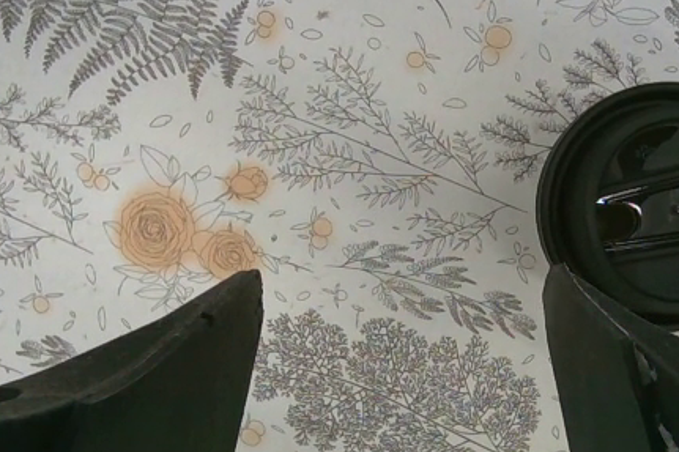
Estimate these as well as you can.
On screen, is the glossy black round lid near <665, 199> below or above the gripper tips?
Above

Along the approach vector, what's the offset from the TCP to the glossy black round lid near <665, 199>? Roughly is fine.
0.06 m

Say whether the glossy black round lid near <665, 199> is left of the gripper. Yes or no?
No

